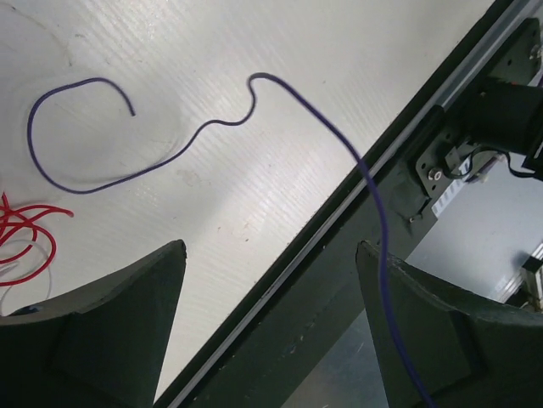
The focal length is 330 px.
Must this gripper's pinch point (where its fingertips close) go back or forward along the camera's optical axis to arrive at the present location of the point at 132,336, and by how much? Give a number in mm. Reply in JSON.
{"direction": "back", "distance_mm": 54}

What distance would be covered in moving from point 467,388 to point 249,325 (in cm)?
27.1

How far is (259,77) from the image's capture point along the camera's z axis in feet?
0.716

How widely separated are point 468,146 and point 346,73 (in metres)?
0.190

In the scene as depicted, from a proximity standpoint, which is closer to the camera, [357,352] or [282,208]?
[282,208]

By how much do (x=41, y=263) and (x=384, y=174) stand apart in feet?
0.937

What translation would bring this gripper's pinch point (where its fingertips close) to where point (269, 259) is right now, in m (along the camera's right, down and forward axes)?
(-0.002, 0.027, 0.143)

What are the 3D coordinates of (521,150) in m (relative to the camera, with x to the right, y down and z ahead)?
(0.227, -0.054, 0.301)

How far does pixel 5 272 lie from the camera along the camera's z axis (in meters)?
0.188

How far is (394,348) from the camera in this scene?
0.104 m

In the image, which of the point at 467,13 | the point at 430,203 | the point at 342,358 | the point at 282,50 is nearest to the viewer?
the point at 282,50

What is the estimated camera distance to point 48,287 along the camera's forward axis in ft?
0.670

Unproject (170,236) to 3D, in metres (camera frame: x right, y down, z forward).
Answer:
(-0.073, 0.019, 0.233)

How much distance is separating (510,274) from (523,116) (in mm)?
482

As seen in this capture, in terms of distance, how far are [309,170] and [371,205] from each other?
0.092 m

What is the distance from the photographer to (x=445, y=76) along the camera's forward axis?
0.316m

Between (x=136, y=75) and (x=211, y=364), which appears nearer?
(x=136, y=75)

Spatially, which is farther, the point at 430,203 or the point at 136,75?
the point at 430,203

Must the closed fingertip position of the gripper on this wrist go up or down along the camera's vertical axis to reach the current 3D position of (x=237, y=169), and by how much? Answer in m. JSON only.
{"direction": "up", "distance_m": 0.045}

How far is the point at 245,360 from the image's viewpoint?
330mm

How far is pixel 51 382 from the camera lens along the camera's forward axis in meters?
0.063

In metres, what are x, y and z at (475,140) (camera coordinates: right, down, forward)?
(0.209, -0.071, 0.341)

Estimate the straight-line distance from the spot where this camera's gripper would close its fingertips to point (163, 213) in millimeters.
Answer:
105

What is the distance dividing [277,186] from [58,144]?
148 millimetres

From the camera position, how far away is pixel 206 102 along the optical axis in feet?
0.680

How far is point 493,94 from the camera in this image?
315mm

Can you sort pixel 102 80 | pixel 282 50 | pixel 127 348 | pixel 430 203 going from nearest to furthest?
pixel 127 348 → pixel 102 80 → pixel 282 50 → pixel 430 203
